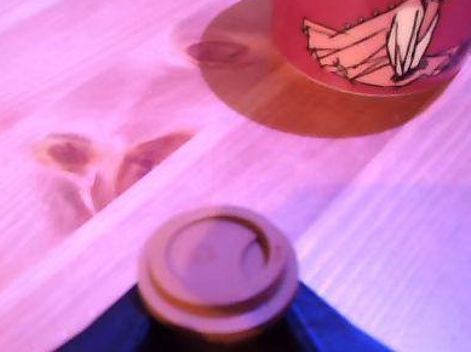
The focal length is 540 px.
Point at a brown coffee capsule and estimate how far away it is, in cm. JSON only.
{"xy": [218, 266], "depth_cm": 9.3}
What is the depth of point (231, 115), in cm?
17.7
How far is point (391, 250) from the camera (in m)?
0.142
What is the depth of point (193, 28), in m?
0.208
